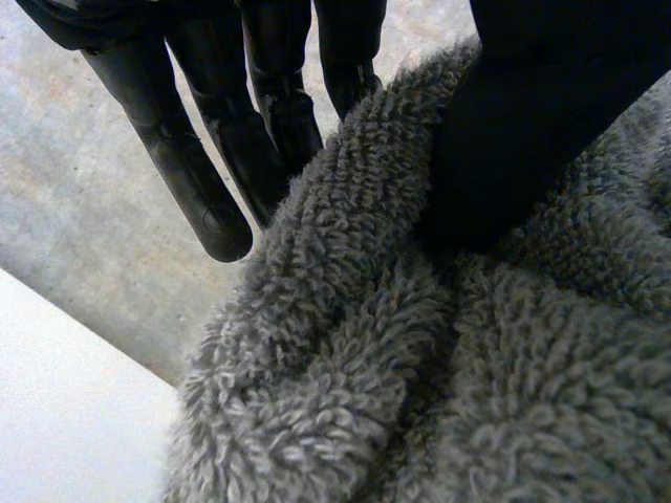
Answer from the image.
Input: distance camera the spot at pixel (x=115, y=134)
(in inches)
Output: 16
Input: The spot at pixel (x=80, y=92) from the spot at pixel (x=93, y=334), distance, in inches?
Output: 10
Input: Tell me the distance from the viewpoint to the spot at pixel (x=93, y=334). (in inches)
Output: 15
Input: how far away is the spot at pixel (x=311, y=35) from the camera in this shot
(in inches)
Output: 17
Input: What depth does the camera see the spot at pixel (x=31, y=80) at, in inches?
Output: 16
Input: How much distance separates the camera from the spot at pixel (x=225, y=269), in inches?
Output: 16
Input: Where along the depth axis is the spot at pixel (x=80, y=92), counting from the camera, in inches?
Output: 16
